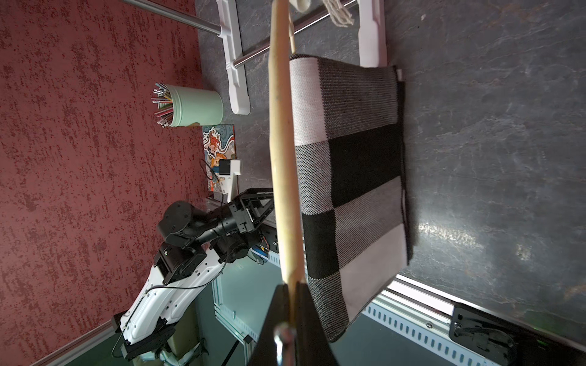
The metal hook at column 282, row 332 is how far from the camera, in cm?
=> ~7 centimeters.
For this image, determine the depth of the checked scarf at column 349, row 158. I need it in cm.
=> ~25 centimeters.
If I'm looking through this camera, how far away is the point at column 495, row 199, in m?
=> ~0.31 meters.
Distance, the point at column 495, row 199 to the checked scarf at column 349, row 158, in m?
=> ~0.25 meters.
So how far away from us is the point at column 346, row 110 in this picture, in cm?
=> ~25 centimeters.
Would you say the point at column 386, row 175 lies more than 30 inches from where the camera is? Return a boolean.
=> False
